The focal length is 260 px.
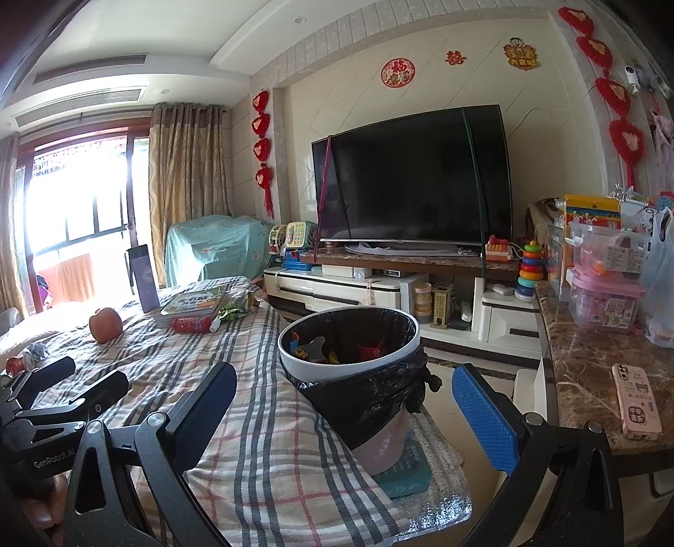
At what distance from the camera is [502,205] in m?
0.97

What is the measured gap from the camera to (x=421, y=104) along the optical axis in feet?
4.03

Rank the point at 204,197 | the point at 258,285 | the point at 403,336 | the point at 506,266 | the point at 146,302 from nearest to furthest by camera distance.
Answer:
the point at 403,336 → the point at 146,302 → the point at 506,266 → the point at 258,285 → the point at 204,197

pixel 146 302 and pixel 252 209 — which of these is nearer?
pixel 146 302

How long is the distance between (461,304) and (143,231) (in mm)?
2850

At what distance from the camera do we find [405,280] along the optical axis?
1300mm

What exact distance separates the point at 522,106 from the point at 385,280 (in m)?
1.30

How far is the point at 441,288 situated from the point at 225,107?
3.07 metres

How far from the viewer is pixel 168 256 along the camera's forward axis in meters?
2.08

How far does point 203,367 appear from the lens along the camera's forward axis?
0.33 metres

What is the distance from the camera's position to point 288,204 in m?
2.14

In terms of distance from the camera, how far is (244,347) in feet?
1.27

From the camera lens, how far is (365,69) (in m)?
1.35

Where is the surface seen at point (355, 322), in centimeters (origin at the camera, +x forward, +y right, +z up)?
(45.6, 2.3, -5.8)

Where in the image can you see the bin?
(349, 357)

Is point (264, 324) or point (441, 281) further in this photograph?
point (441, 281)

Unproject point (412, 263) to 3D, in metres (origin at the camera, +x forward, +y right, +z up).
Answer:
(1.189, 0.328, 0.120)

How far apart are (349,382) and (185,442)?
220mm
